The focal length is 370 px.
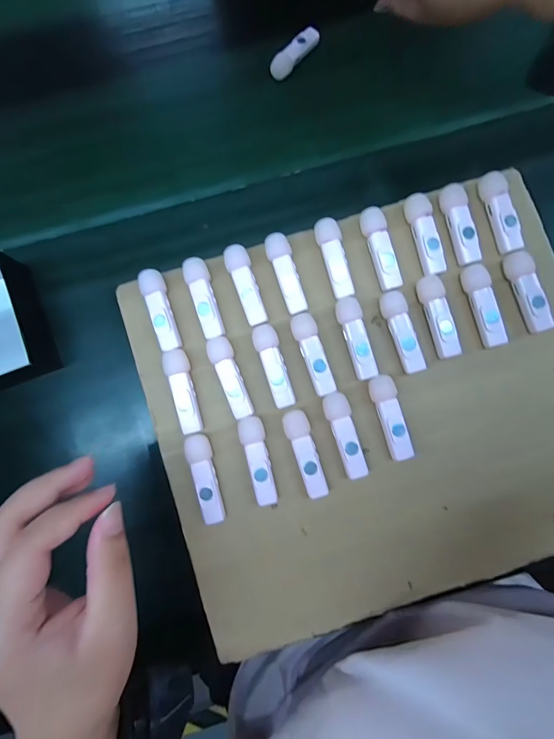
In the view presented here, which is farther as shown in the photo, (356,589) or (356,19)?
(356,19)

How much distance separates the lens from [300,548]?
28.3cm

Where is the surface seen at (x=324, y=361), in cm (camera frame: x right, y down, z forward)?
(3.6, -0.7, 28.1)

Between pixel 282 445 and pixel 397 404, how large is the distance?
92 mm

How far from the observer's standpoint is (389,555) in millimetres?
287

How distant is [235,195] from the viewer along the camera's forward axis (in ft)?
1.185

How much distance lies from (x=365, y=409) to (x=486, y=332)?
111mm

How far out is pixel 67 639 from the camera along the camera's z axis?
0.168 m

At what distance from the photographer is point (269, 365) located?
280 mm

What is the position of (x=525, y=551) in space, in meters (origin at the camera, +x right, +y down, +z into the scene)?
(0.186, 0.136, 0.290)

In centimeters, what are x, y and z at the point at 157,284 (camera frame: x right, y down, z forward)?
(-9.3, -6.6, 27.7)

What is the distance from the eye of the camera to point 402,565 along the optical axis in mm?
286

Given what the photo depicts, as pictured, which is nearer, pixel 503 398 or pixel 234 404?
pixel 234 404

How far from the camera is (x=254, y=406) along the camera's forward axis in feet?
0.946

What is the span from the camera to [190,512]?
281 mm

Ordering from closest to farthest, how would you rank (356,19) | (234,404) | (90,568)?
(90,568), (234,404), (356,19)

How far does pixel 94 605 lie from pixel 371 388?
218 mm

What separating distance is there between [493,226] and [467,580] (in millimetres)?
276

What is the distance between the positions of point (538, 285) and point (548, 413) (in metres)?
0.100

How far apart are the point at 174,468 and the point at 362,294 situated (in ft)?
0.676

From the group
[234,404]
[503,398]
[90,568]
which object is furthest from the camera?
[503,398]

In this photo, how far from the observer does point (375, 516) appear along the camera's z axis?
0.291 metres

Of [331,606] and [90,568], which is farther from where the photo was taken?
[331,606]
